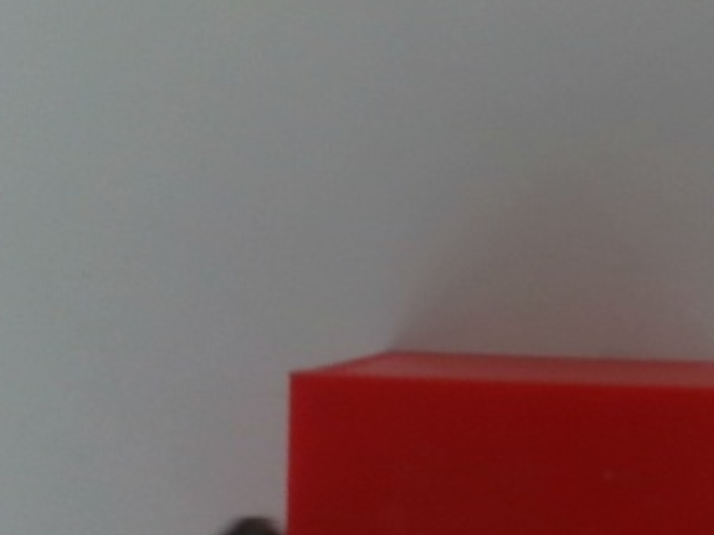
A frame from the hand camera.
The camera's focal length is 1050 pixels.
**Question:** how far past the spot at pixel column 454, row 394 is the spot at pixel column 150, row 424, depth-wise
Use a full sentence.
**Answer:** The extra depth of the spot at pixel column 150, row 424 over the spot at pixel column 454, row 394 is 6.4 cm.

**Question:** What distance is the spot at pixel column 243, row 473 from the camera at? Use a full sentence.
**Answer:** In this image, the depth of the spot at pixel column 243, row 473 is roughly 16.7 cm.

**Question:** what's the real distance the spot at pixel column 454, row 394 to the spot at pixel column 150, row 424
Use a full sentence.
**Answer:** A string stretched from the spot at pixel column 454, row 394 to the spot at pixel column 150, row 424 would measure 7.8 cm.

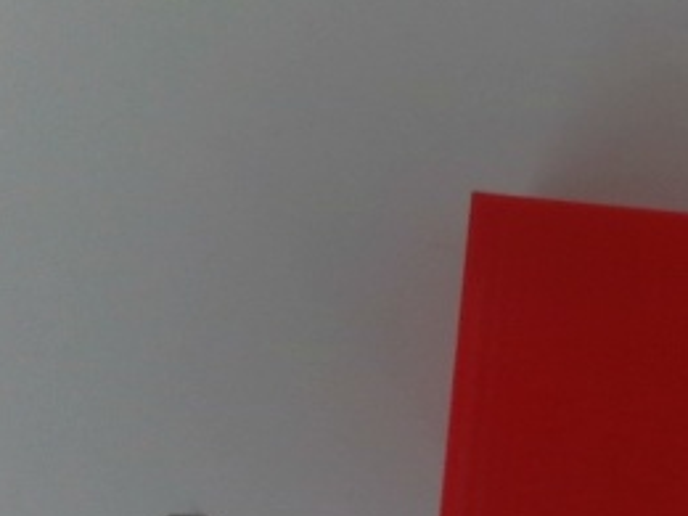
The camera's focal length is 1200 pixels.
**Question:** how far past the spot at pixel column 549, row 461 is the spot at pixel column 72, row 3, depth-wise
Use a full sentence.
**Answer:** The extra depth of the spot at pixel column 72, row 3 over the spot at pixel column 549, row 461 is 7.6 cm.

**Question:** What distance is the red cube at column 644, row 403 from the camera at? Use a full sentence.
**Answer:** In this image, the depth of the red cube at column 644, row 403 is roughly 15.1 cm.

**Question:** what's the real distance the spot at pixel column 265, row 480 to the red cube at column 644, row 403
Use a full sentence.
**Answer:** A string stretched from the spot at pixel column 265, row 480 to the red cube at column 644, row 403 would measure 8.8 cm.

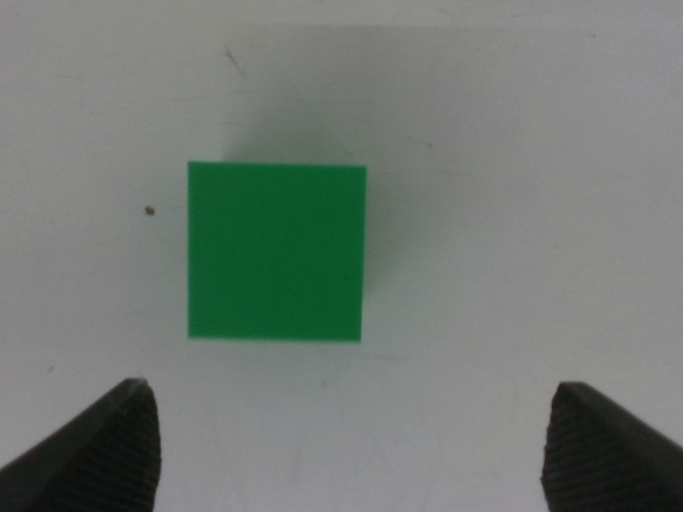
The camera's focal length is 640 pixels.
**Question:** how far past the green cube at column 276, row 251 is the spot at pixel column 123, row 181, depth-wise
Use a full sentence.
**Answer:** The extra depth of the spot at pixel column 123, row 181 over the green cube at column 276, row 251 is 4.9 cm.

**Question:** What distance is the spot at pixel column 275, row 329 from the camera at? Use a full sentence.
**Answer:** In this image, the depth of the spot at pixel column 275, row 329 is roughly 18.5 cm.

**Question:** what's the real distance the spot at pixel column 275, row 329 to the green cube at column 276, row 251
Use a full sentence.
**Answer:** A string stretched from the spot at pixel column 275, row 329 to the green cube at column 276, row 251 would measure 2.3 cm.

